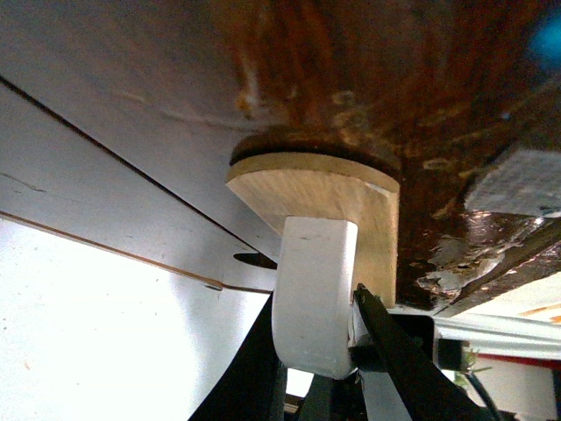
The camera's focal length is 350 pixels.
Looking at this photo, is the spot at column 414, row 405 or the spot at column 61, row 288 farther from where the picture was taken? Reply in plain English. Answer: The more distant is the spot at column 61, row 288.
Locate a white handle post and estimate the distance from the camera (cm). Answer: column 315, row 294, 7 cm
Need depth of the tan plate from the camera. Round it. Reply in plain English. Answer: Its depth is about 6 cm.
